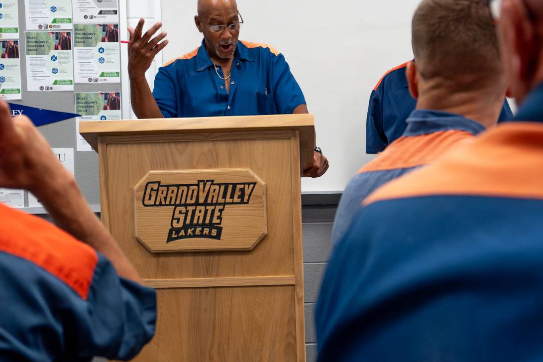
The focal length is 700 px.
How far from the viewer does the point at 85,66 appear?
3.38 meters

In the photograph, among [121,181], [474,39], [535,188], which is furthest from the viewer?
[121,181]

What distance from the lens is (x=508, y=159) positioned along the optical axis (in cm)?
51

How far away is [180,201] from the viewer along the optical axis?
2.09 m

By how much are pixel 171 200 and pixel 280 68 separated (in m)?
1.29

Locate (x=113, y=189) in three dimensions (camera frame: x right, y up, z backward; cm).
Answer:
(-47, -3, -211)

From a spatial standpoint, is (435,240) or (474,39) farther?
(474,39)

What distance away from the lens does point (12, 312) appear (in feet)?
2.48

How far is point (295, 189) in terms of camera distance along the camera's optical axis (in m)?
2.11

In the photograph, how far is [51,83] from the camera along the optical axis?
11.1 feet

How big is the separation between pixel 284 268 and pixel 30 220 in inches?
53.4

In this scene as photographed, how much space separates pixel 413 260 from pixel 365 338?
0.31 feet

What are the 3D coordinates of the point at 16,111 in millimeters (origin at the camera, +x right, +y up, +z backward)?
(-453, 123, -1257)

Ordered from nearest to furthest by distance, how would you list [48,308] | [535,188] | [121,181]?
[535,188] → [48,308] → [121,181]

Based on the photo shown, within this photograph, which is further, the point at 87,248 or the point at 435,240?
the point at 87,248

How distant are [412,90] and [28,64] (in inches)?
93.8

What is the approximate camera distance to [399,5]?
3527 mm

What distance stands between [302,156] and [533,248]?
187 centimetres

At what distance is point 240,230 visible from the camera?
6.85 ft

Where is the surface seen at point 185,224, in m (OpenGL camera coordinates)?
(-0.26, -0.13, -2.09)

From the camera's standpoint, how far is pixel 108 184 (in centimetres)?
211

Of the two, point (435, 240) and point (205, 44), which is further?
point (205, 44)

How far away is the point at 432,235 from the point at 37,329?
483mm
